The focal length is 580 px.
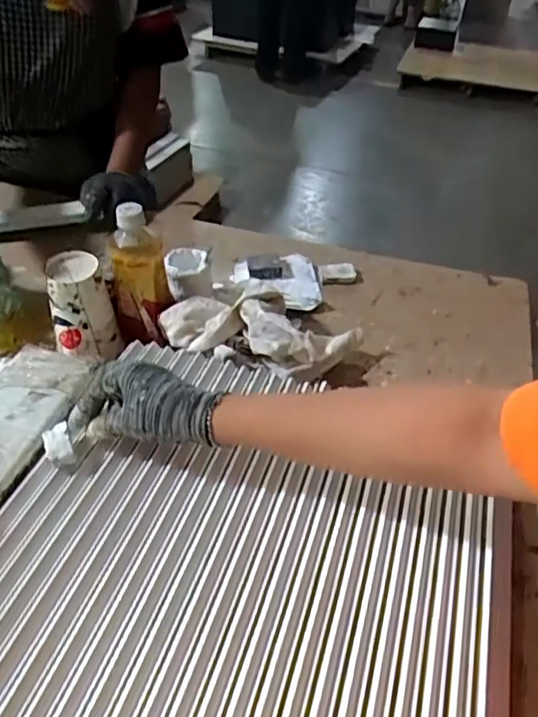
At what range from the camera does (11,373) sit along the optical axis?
64.2 cm

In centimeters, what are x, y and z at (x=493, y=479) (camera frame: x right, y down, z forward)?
(15.4, 8.3, 39.1)

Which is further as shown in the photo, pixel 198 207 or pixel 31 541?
pixel 198 207

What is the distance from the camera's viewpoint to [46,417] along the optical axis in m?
0.59

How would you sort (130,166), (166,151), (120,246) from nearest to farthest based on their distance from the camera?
(120,246) → (130,166) → (166,151)

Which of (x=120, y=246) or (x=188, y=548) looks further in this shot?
(x=120, y=246)

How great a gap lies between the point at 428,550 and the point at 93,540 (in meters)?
0.31

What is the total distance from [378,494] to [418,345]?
0.31m

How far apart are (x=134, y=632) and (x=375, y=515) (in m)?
0.24

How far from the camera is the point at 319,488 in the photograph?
1.732ft

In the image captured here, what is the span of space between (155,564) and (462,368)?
0.46 meters

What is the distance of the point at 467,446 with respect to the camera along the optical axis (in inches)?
15.57

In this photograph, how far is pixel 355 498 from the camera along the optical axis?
20.58 inches

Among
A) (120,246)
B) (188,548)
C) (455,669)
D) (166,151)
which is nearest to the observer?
(455,669)

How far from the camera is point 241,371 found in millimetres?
674

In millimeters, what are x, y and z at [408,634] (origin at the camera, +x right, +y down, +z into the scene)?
(123, 243, 501)

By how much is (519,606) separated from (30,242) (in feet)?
2.78

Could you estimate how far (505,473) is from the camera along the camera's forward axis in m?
0.38

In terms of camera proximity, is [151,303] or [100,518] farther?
[151,303]

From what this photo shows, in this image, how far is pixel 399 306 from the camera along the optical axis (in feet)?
2.78

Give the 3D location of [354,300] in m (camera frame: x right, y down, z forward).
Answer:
(0.127, -0.086, 0.854)

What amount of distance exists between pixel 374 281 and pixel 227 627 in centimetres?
54.9

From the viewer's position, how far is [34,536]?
52.3 cm
